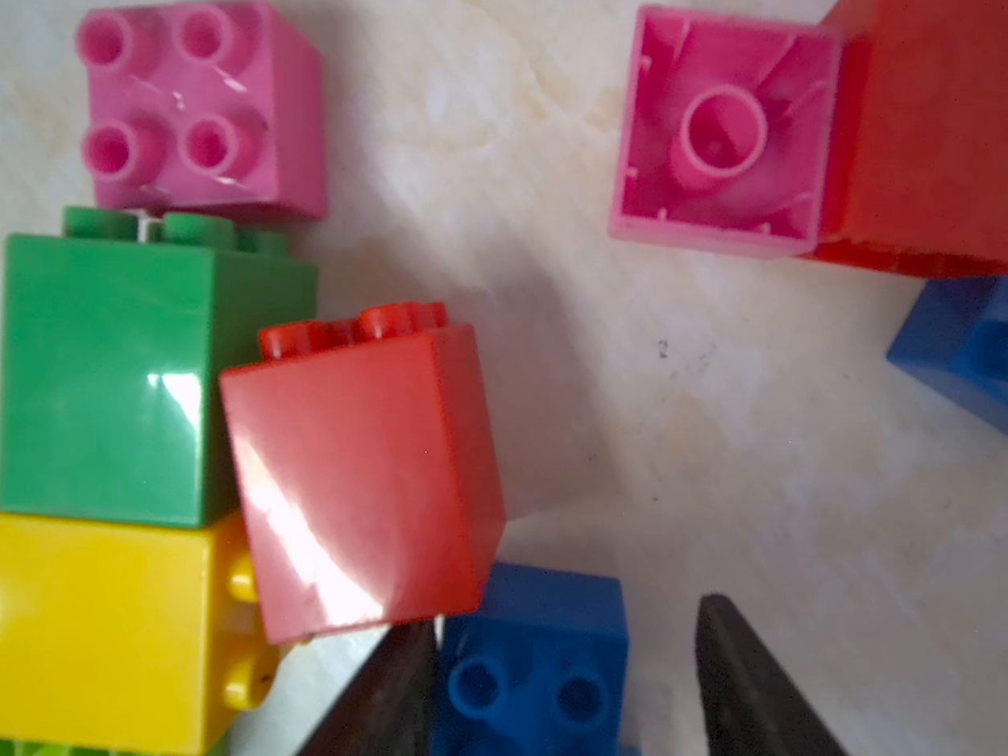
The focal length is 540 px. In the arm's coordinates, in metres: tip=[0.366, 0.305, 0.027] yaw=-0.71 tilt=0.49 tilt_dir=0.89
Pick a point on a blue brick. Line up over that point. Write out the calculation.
Blue brick: pixel (537, 688)
Spot straight below the gripper: (569, 633)
Offset right in the picture ≈ -0.005 m
Offset up in the picture ≈ -0.007 m
Picture right, in the arm's axes = (cos(yaw), sin(yaw)) = (cos(-0.71), sin(-0.71)) = (0.758, -0.652)
Picture up, in the arm's axes = (-sin(yaw), cos(yaw)) = (0.652, 0.758)
Move = offset right × picture right + offset up × picture up = -0.005 × (0.758, -0.652) + (-0.007) × (0.652, 0.758) = (-0.008, -0.002) m
Target = tip + move = (0.366, 0.305) + (-0.008, -0.002) = (0.358, 0.303) m
Length of the move = √((-0.008)² + (-0.002)²) = 0.008 m
Lined up to begin with (within 0.02 m)? 0.008 < 0.02, so yes
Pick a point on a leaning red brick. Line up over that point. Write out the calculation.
Leaning red brick: pixel (361, 479)
Spot straight below the gripper: (569, 633)
Offset right in the picture ≈ -0.031 m
Offset up in the picture ≈ 0.028 m
Picture right, in the arm's axes = (cos(yaw), sin(yaw)) = (cos(-0.71), sin(-0.71)) = (0.758, -0.652)
Picture up, in the arm's axes = (-sin(yaw), cos(yaw)) = (0.652, 0.758)
Move = offset right × picture right + offset up × picture up = -0.031 × (0.758, -0.652) + 0.028 × (0.652, 0.758) = (-0.005, 0.041) m
Target = tip + move = (0.366, 0.305) + (-0.005, 0.041) = (0.361, 0.346) m
Length of the move = √((-0.005)² + 0.041²) = 0.041 m
Lined up to begin with (within 0.02 m)? 0.041 ≥ 0.02, so no
